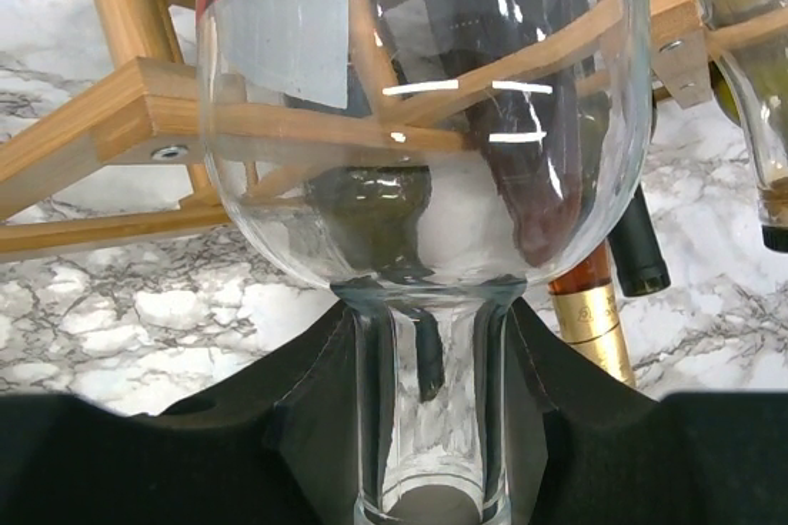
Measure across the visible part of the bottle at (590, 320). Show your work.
Actual span ≈ 2.7 cm
Edge pixels: (560, 327), (617, 315)
Apparent span = √((617 − 560)² + (327 − 315)²) = 58 px
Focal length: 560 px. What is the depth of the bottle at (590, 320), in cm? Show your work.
Depth = focal length × actual span / apparent span = 560 × 2.7 / 58 = 26.1 cm
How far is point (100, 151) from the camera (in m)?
0.122
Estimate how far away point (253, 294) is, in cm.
34.5
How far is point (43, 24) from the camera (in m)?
0.322
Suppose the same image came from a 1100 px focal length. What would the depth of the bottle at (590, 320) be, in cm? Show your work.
Depth = focal length × actual span / apparent span = 1100 × 2.7 / 58 = 51.2 cm
